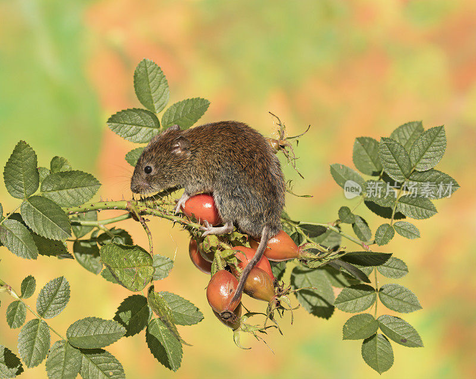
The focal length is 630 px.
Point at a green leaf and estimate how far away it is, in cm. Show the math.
Pixel: (69, 187)
Endpoints: (41, 189), (100, 186)
Size in pixels = sqrt((100 - 41)^2 + (189 - 186)^2) = 59 px
Physical size ≈ 2.8 cm
Depth = focal length * physical size / size in pixels = 630 * 2.8 / 59 = 29.9 cm
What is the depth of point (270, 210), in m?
0.32
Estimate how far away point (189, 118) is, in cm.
34.2
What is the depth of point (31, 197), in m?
0.29
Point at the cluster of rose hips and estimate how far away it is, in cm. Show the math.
Pixel: (237, 264)
Endpoints: (187, 201), (271, 318)
Size in pixels = sqrt((271 - 187)^2 + (318 - 201)^2) = 144 px
Physical size ≈ 6.6 cm
Depth = focal length * physical size / size in pixels = 630 * 6.6 / 144 = 28.9 cm
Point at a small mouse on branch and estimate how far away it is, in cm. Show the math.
Pixel: (220, 176)
Endpoints: (152, 138), (279, 213)
Size in pixels = sqrt((279 - 152)^2 + (213 - 138)^2) = 147 px
Physical size ≈ 8.0 cm
Depth = focal length * physical size / size in pixels = 630 * 8.0 / 147 = 34.3 cm
